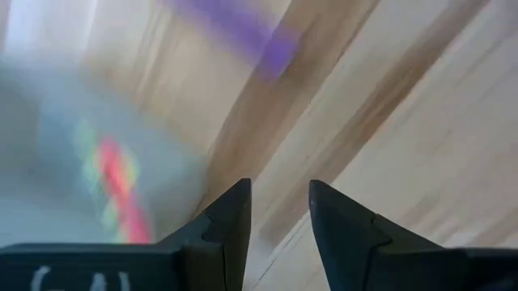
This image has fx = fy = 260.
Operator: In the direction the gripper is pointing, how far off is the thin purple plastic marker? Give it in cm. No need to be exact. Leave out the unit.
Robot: 9
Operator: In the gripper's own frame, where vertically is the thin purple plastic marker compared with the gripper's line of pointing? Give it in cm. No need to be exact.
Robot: up: 6
